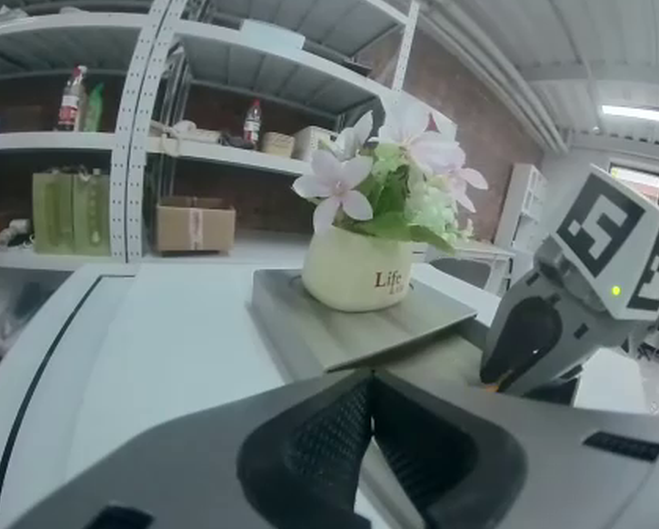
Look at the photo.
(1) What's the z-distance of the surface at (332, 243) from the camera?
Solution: That's 22.7 cm.
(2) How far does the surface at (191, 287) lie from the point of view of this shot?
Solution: It's roughly 32.9 cm from the lens.
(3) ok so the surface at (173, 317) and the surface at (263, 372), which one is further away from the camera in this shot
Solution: the surface at (173, 317)
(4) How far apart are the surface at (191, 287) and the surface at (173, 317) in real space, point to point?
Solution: Estimated: 8.1 cm.
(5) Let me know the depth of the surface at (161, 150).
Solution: The depth is 68.0 cm.
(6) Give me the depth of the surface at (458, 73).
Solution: It's 172.1 cm away.
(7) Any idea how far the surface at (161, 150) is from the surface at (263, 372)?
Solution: approx 84.1 cm
